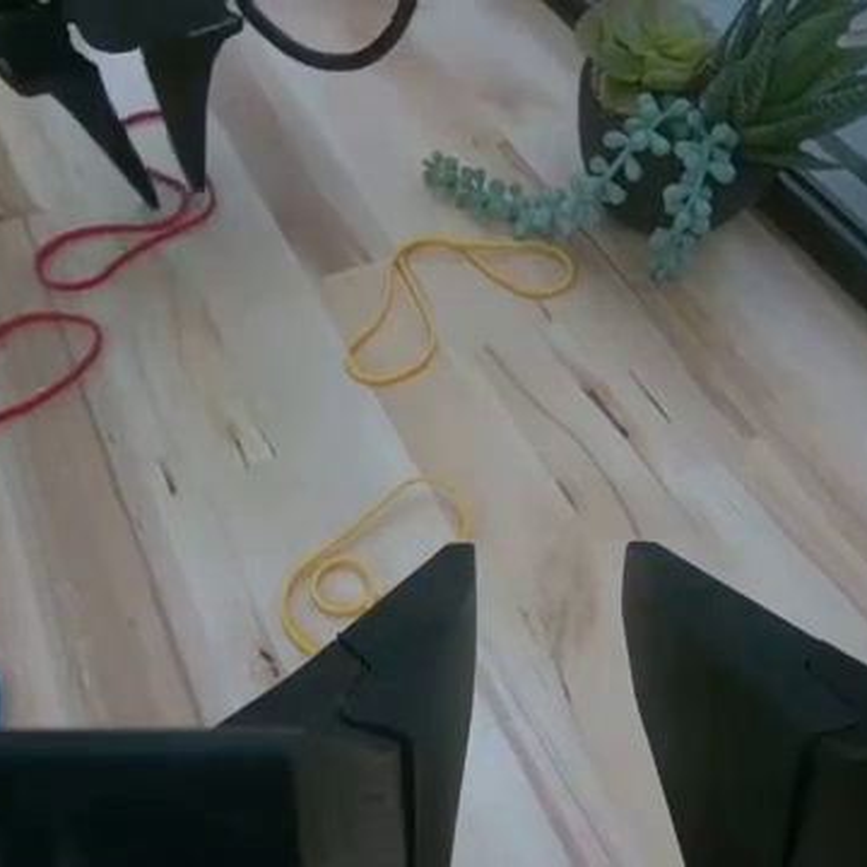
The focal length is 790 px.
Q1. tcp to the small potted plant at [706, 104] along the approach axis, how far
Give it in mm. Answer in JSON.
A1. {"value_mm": 242}

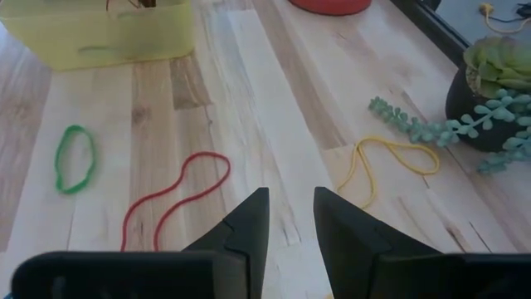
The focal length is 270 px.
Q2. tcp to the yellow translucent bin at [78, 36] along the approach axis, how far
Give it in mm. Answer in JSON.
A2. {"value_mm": 208}

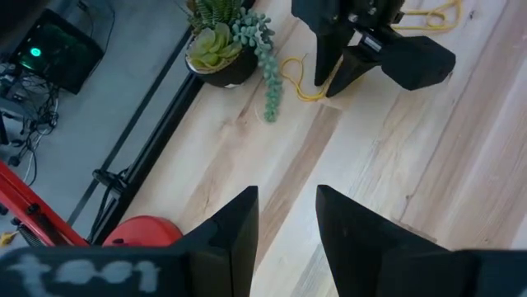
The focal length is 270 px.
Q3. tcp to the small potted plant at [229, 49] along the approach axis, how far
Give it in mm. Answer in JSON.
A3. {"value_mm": 248}

